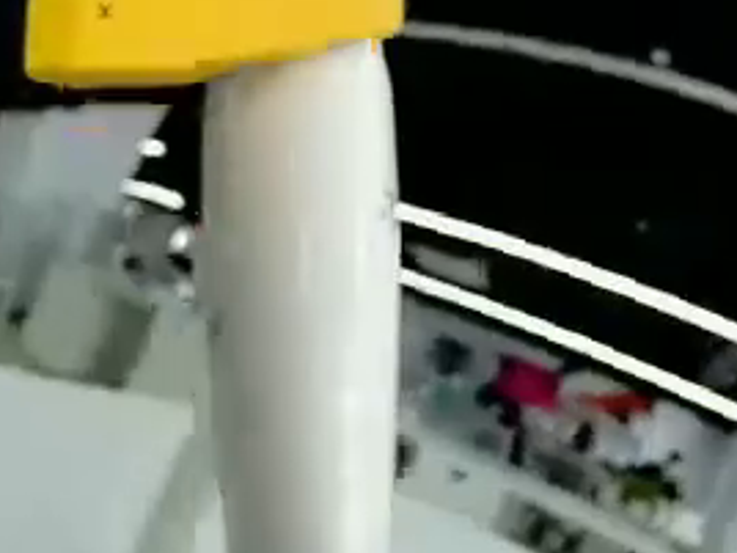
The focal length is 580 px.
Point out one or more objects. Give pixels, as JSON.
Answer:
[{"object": "white tube", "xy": [295, 430]}]

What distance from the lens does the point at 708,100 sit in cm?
230.8

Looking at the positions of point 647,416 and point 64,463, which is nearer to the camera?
point 64,463

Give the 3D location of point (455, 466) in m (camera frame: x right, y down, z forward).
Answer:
(0.379, 0.802, 2.381)

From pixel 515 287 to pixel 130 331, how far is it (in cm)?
319.2

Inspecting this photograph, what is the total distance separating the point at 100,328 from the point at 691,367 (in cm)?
460.1

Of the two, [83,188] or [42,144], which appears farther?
[83,188]

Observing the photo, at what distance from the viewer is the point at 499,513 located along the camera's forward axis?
232.7cm

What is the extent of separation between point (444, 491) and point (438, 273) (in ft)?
9.73

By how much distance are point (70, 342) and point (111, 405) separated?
306.9 centimetres

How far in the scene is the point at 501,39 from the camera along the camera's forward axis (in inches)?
104.38

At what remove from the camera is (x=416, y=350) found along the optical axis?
506.2 centimetres

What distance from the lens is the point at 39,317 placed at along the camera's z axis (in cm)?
320.4

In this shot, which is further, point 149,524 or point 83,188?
point 83,188

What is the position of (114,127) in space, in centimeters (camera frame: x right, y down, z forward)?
(-166.6, -103.0, 355.0)

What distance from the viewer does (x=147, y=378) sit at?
2751 mm

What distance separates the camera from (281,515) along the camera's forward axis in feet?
0.20

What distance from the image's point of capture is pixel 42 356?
320.0cm
